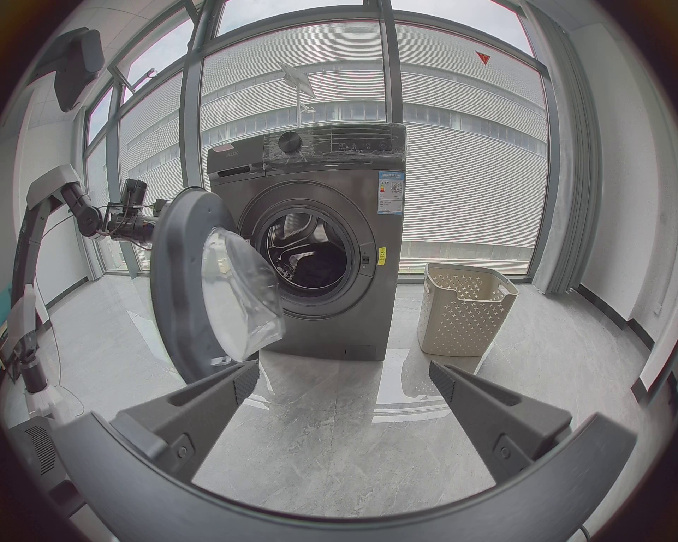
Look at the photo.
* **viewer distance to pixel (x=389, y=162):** 16 in
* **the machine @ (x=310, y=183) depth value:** 18 in
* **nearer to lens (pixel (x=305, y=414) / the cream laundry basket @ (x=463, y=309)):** Pixel (x=305, y=414)
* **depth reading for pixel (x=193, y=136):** 38 in
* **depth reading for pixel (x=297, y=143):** 16 in
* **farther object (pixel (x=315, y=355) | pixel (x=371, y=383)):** Pixel (x=315, y=355)
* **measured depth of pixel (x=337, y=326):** 25 in
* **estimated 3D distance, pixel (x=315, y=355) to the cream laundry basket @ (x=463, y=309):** 24 in
